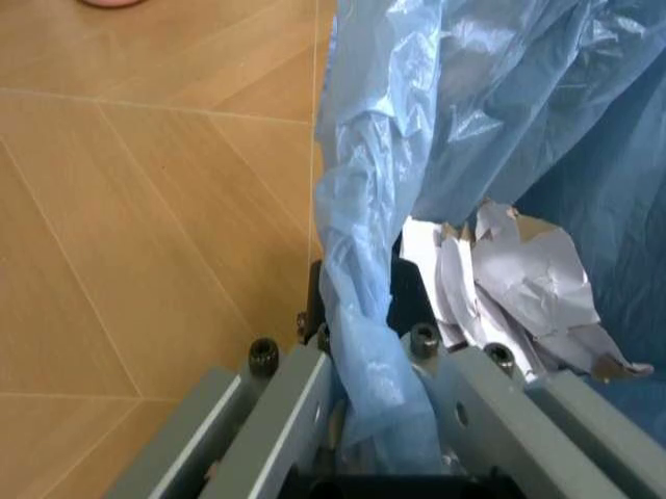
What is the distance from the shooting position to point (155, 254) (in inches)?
19.68

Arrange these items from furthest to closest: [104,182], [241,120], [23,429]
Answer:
[241,120]
[104,182]
[23,429]

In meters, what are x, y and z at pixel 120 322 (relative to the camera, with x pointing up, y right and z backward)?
(-0.071, -0.279, -0.453)

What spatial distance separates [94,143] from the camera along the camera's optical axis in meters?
0.572

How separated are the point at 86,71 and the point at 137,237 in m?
0.328

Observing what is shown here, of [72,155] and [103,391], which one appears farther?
[72,155]

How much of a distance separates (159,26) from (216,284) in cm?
50.4

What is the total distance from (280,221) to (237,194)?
8.2 centimetres

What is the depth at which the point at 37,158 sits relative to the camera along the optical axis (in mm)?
549

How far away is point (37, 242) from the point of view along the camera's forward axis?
1.601 ft

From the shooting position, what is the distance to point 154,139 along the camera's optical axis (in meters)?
0.591

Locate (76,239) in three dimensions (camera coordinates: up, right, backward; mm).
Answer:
(14, -370, -496)

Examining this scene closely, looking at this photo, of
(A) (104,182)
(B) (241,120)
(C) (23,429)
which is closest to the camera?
(C) (23,429)

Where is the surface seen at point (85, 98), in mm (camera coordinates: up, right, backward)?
(211, -442, -614)

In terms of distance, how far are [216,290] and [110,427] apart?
0.573 ft

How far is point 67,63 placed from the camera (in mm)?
645

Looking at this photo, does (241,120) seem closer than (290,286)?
No

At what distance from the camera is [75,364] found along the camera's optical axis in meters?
0.426

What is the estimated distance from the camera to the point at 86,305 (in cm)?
45.8

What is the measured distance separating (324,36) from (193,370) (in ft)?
1.998

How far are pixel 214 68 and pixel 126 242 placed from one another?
33.4cm

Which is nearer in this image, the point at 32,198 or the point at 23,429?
the point at 23,429

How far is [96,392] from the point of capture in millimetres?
415
